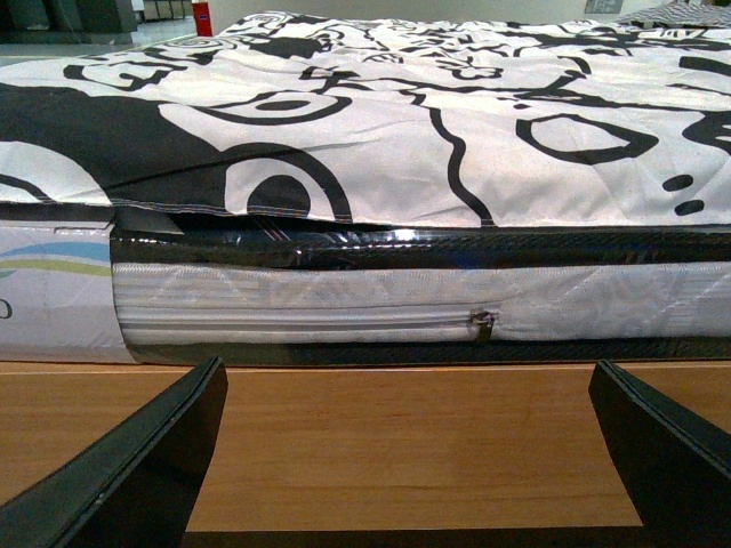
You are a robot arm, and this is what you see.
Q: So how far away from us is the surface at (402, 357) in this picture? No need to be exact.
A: 10 inches
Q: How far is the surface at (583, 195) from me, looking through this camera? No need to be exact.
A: 9 inches
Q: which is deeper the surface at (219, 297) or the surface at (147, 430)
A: the surface at (219, 297)
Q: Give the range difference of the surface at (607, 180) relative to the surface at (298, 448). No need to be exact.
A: -2 inches
